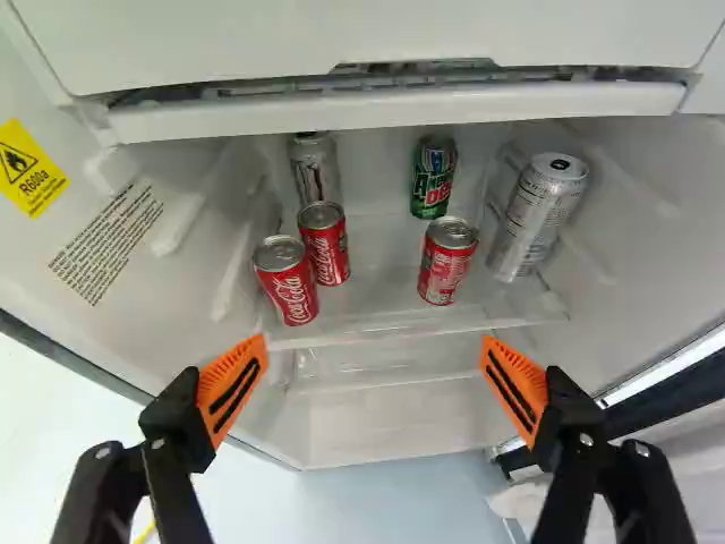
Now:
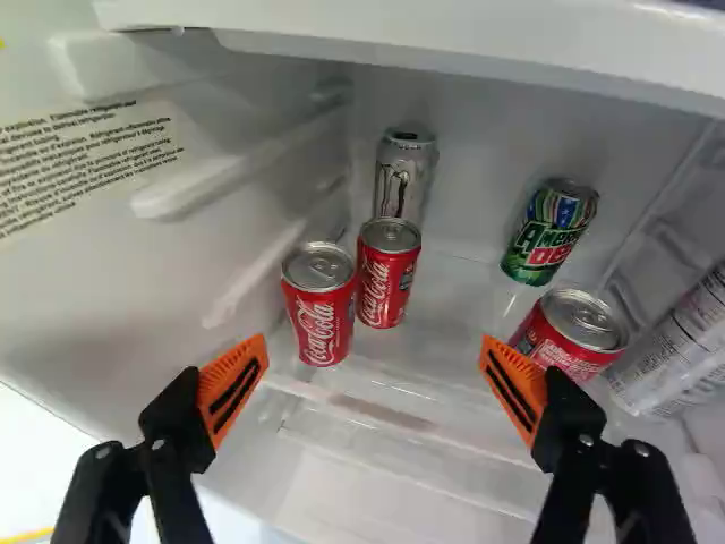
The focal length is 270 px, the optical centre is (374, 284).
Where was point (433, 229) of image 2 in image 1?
[350, 199]
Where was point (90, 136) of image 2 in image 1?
[121, 216]
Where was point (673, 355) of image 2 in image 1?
[513, 237]
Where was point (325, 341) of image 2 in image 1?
[301, 303]
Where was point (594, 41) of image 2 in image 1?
[378, 117]
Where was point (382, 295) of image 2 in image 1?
[329, 260]
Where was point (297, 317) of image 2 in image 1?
[276, 292]
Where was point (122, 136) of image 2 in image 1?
[134, 209]
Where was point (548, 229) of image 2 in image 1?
[430, 176]
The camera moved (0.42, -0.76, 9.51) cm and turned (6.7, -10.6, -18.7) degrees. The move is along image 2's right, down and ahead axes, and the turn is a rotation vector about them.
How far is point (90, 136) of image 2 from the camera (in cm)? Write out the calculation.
In image 1: (121, 216)
Lens distortion: too large to triangulate
Depth by eye ≈ 9.9 cm
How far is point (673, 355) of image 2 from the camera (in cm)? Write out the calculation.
In image 1: (513, 237)
Lens distortion: too large to triangulate
Depth by eye ≈ 19.6 cm
